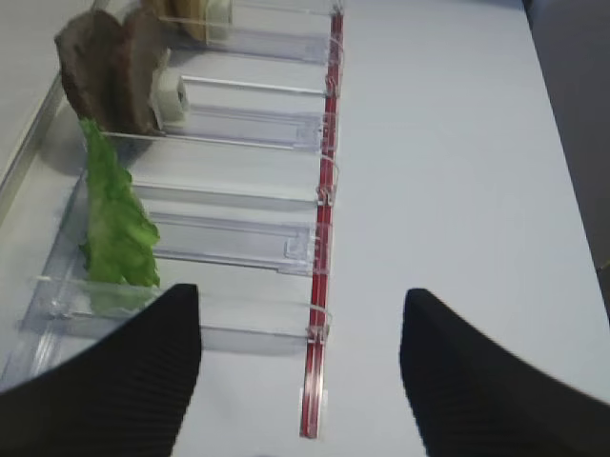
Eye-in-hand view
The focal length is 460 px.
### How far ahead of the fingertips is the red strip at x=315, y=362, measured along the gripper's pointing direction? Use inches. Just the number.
5.3

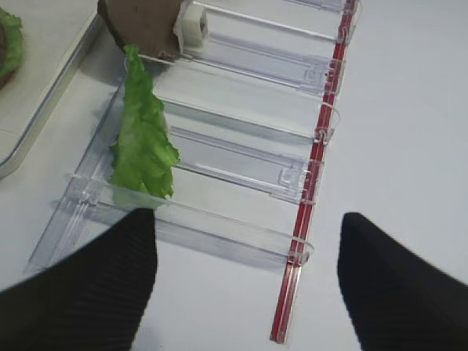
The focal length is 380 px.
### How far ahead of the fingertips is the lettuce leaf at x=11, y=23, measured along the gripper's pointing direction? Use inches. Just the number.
9.9

